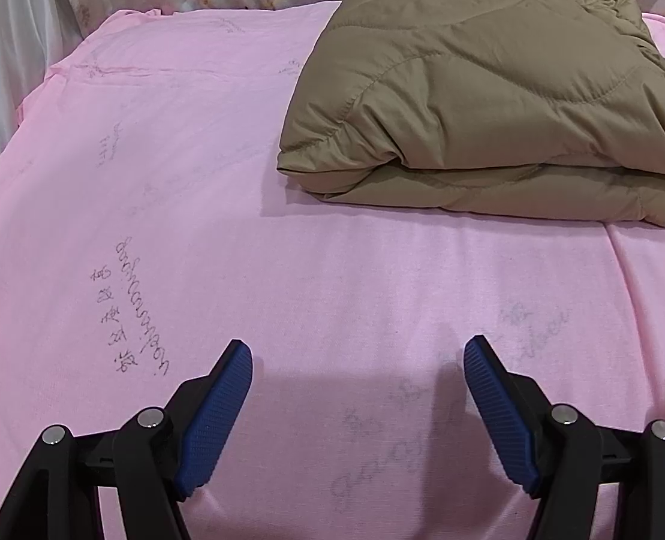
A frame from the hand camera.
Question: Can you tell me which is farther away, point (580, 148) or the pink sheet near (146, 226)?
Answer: The more distant is the pink sheet near (146, 226).

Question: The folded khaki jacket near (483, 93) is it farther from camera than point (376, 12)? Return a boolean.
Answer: false

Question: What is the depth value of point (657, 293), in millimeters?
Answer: Its depth is about 125 mm.

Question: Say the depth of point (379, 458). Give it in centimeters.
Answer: 11.2 cm.

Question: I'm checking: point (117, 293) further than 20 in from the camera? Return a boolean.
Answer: false

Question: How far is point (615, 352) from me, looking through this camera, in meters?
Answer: Roughly 0.115 m.

